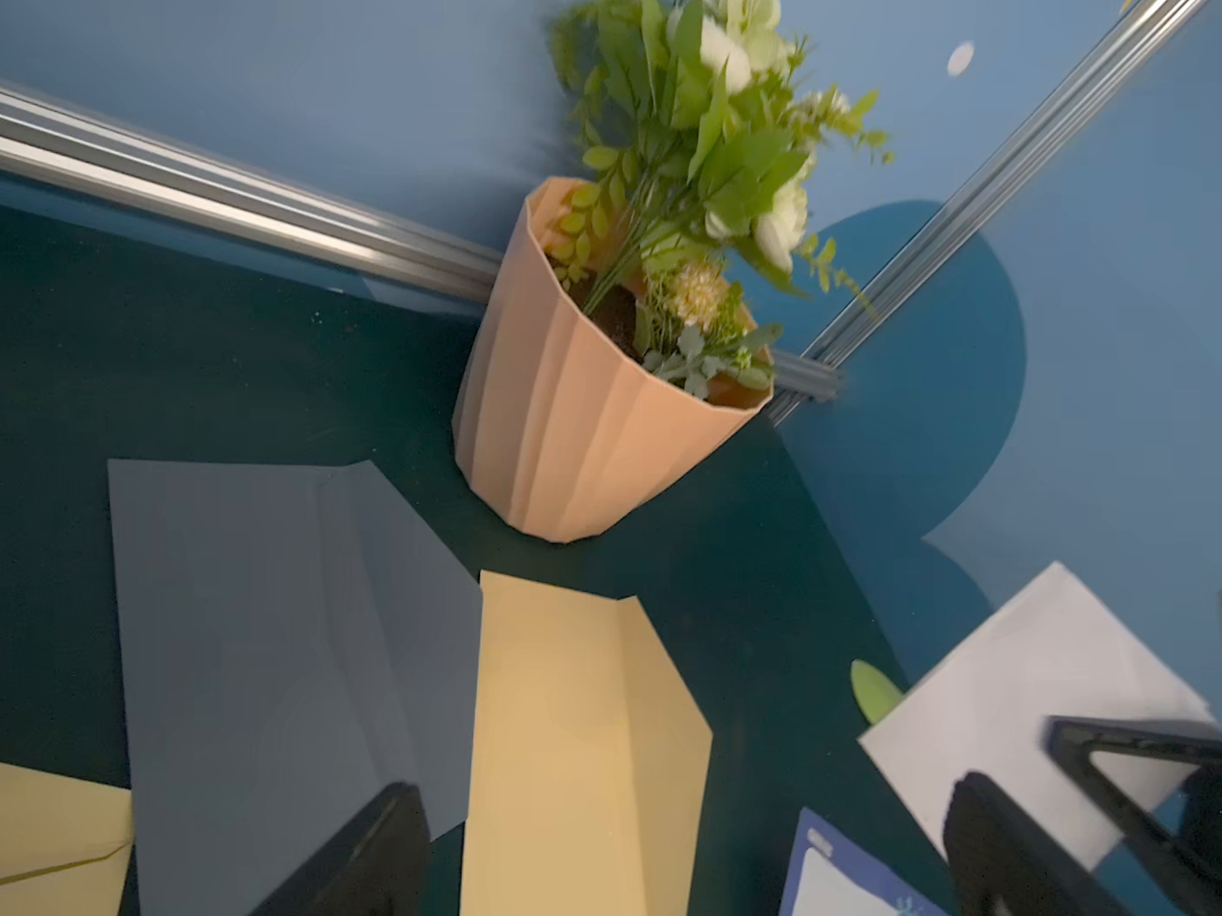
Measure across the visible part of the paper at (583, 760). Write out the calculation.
Actual size: about 13.5 cm
Opposite edges: (473, 753), (706, 769)
Apparent size = sqrt((706 - 473)^2 + (769 - 753)^2) = 234 px
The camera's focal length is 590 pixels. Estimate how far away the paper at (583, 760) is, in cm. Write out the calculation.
Depth = focal length * actual size / apparent size = 590 * 13.5 / 234 = 34.0 cm
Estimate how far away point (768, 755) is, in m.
0.444
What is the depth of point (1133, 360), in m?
0.540
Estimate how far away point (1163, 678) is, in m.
0.249
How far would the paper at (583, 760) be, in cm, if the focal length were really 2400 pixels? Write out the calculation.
Depth = focal length * actual size / apparent size = 2400 * 13.5 / 234 = 138.5 cm
